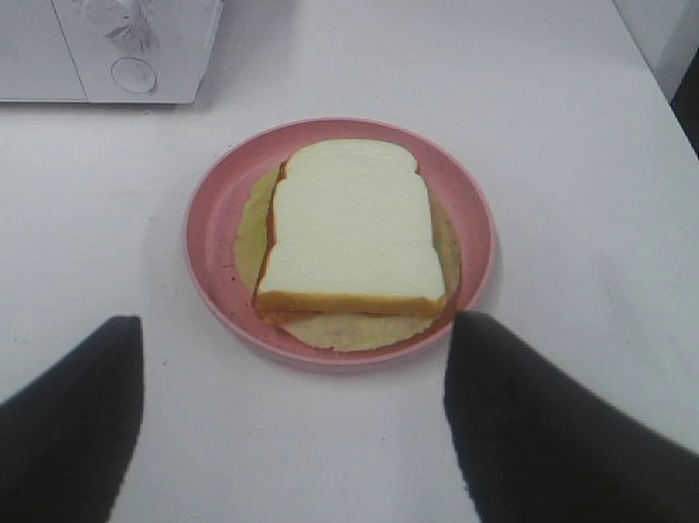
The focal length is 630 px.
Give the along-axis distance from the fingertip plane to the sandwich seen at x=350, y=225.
About 263mm.
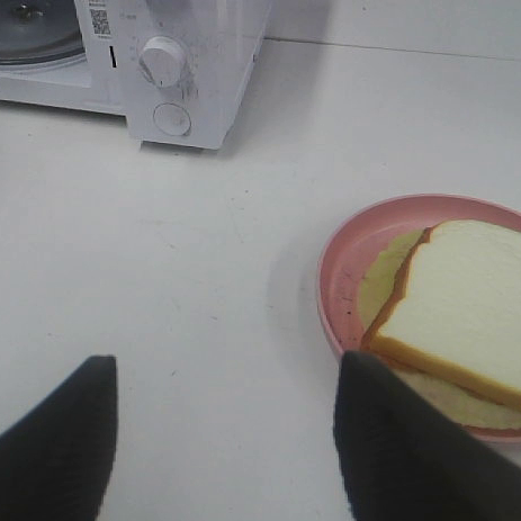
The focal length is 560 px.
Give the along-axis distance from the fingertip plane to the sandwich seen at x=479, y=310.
About 226mm.
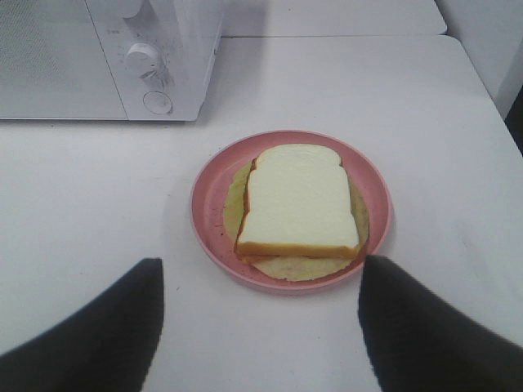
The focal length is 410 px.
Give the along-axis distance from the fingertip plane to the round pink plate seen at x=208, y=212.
About 300mm.
